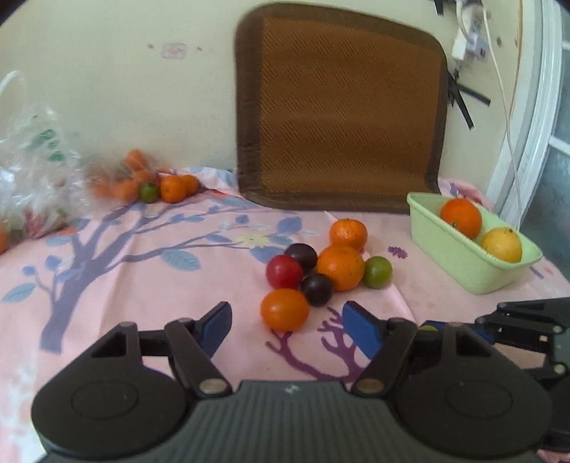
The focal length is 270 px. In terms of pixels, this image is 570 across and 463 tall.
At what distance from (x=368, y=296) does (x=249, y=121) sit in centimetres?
30.3

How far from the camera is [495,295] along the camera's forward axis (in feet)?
0.784

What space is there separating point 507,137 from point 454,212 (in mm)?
450

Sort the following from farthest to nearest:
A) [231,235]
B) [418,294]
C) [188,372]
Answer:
[231,235] → [418,294] → [188,372]

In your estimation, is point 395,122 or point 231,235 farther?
point 395,122

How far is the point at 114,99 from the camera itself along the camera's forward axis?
0.968ft

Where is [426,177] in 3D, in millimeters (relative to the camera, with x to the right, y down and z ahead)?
(272, -136, 474)

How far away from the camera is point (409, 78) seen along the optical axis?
0.357 m

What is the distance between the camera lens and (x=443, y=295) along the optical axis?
23.0cm

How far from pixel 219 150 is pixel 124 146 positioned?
0.161 m

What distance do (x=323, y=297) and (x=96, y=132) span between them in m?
0.420

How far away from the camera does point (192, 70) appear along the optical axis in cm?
30.9

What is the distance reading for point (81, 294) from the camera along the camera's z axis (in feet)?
0.534

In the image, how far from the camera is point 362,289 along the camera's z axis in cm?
22.5

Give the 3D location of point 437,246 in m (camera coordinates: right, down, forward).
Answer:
(0.167, 0.003, 0.273)

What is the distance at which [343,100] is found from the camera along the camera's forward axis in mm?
369

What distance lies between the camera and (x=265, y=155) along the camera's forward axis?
0.399 metres

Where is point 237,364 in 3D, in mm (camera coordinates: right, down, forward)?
(-33, 73, 149)

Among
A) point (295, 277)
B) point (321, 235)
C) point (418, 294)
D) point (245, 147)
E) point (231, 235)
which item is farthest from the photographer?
point (245, 147)

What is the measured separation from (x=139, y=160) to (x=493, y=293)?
50.7 centimetres

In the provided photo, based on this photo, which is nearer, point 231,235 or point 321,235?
point 231,235

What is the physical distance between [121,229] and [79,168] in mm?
92

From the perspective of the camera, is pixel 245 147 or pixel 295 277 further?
pixel 245 147
